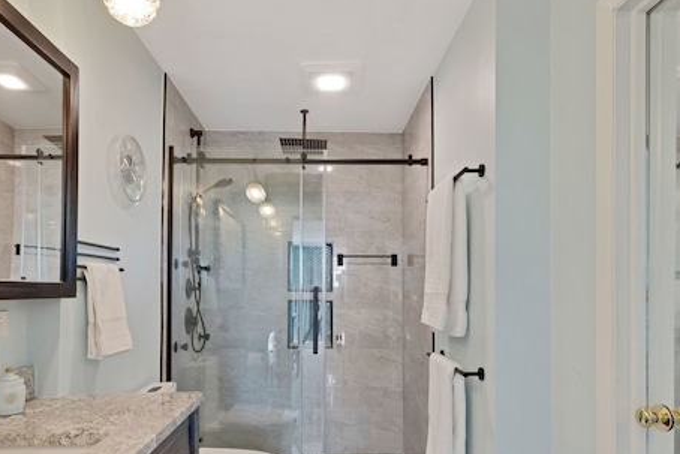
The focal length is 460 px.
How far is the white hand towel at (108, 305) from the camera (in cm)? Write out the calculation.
Opposite edges: (104, 262), (109, 356)
Real span ≈ 36.5 cm
Apparent span = √((109 - 104)² + (356 - 262)²) = 94 px
Distance from the camera = focal length × real span / apparent span = 460 × 36.5 / 94 = 178.6 cm
